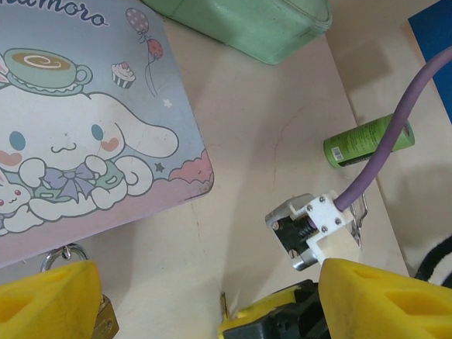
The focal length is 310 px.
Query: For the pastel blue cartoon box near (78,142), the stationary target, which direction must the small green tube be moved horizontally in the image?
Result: left
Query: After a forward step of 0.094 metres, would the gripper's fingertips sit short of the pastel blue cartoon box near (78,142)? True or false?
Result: false
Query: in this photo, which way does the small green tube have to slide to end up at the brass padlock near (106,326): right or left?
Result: left
